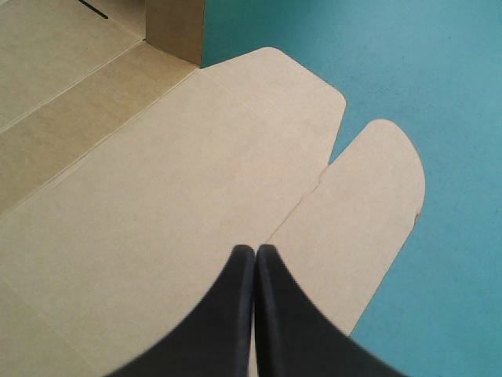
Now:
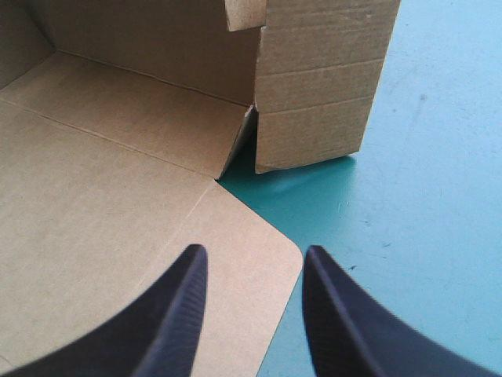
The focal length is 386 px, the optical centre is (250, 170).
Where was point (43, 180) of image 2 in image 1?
[43, 198]
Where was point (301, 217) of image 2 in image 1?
hidden
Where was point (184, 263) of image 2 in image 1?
on the gripper
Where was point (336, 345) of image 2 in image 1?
on the gripper
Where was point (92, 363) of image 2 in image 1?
on the gripper
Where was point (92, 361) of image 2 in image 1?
on the gripper
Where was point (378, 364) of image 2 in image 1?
on the gripper
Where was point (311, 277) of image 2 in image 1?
on the gripper
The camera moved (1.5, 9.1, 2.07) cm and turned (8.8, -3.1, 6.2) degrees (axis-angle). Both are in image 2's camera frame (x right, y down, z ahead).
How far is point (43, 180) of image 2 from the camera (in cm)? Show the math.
Match in image 1: (43, 198)
Lens distortion: small
With the camera's turn undone = (43, 198) rotated by (-8.8, 3.1, -6.2) degrees = (71, 278)
Parallax in y = 278 - 180 = 98 px
Pixels from centre = 278 - 170 = 108 px
Depth = (focal length × move down - pixels from centre × move ahead) / parallax = (386 × 9.1 - 108 × 2.07) / 98 = (3512.6 - 223.56) / 98 = 3289.04 / 98 = 33.6 cm
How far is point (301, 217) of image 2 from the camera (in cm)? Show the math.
Match in image 1: hidden, so can't triangulate
Estimated depth ≈ 30.7 cm
